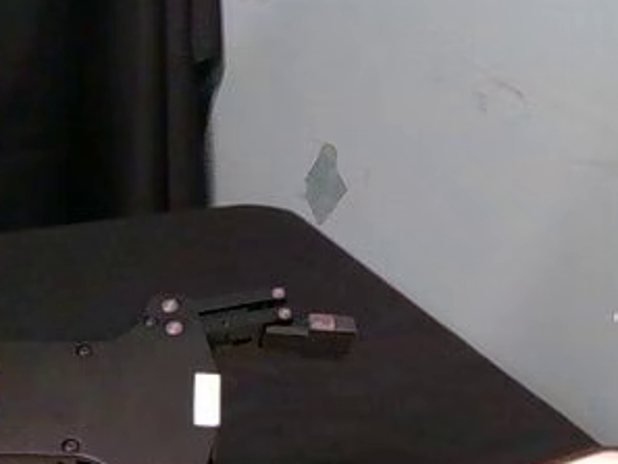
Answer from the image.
farther target (the surface at (259, 171), the surface at (467, 9)) - The surface at (259, 171)
the surface at (485, 184) observed depth - 544 mm
the surface at (485, 184) distance from the surface at (232, 13) - 434 mm
proximity winner the surface at (392, 427) vs the surface at (413, 40) - The surface at (392, 427)
camera-to-surface at (232, 13) distance - 877 mm
Euclidean the surface at (392, 427)–the surface at (413, 40) - 288 mm
depth to the surface at (36, 277) - 622 mm
distance from the surface at (36, 277) to the surface at (259, 171) - 295 mm
